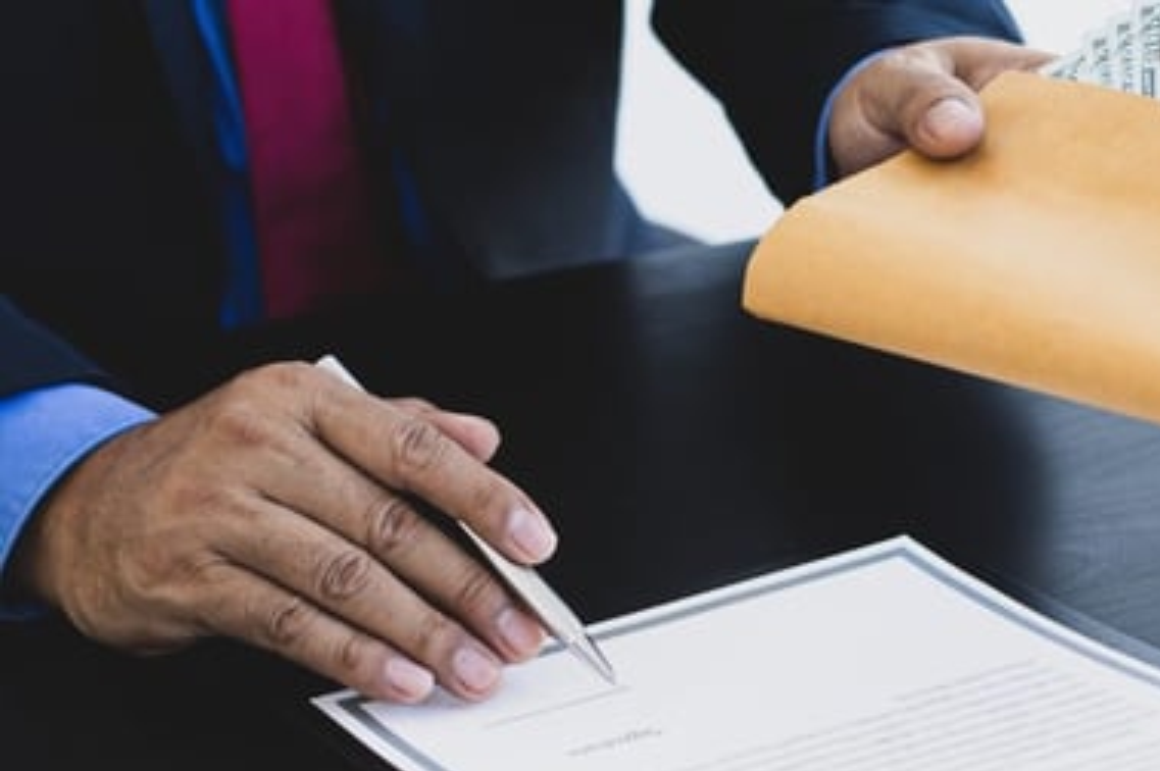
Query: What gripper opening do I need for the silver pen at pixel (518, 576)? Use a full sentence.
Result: Width-wise, the silver pen at pixel (518, 576) comes in at 0.009 m.
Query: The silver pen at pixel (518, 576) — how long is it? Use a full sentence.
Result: End to end, the silver pen at pixel (518, 576) spans about 0.140 m.
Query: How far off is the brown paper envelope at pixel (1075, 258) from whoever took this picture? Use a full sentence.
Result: The depth at the brown paper envelope at pixel (1075, 258) is 1.109 m.
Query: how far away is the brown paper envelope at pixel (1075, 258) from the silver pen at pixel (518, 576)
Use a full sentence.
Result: The distance of the silver pen at pixel (518, 576) from the brown paper envelope at pixel (1075, 258) is about 0.208 m.
